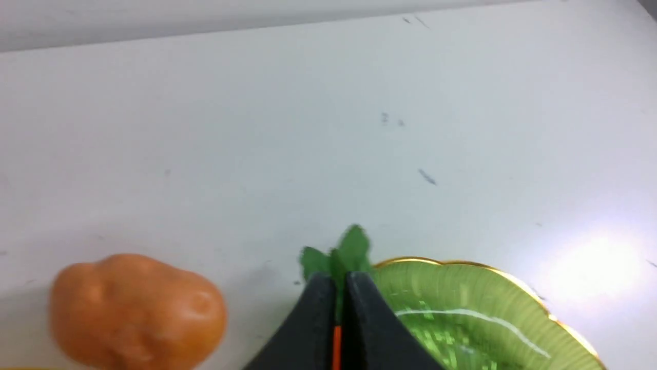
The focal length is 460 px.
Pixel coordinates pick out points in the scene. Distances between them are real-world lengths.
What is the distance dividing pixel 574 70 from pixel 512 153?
19.6cm

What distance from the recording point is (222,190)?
35.1 centimetres

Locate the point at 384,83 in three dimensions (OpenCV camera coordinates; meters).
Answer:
(0.053, -0.107, 0.462)

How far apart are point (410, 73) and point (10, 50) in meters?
0.352

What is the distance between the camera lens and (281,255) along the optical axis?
0.342 metres

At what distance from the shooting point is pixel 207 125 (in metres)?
0.374

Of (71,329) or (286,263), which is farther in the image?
(286,263)

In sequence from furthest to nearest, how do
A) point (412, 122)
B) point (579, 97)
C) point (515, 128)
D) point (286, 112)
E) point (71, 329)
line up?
1. point (579, 97)
2. point (515, 128)
3. point (412, 122)
4. point (286, 112)
5. point (71, 329)

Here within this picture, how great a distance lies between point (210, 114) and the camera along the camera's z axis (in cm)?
37.9

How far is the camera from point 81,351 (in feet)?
0.767

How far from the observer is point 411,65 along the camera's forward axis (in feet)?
1.599

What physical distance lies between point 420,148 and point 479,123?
0.280 ft

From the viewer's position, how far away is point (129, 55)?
382 mm

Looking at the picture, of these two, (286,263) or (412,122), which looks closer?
(286,263)

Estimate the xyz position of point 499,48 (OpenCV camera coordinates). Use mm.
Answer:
(201, -169, 553)

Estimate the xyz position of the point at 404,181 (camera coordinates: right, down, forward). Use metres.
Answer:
(0.065, -0.009, 0.411)

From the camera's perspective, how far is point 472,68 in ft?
1.698

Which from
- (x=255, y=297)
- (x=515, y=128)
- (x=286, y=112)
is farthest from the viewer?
(x=515, y=128)

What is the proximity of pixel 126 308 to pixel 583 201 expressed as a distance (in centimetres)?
43.1

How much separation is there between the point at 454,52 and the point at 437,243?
24.4cm

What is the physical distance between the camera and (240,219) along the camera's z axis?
345 millimetres
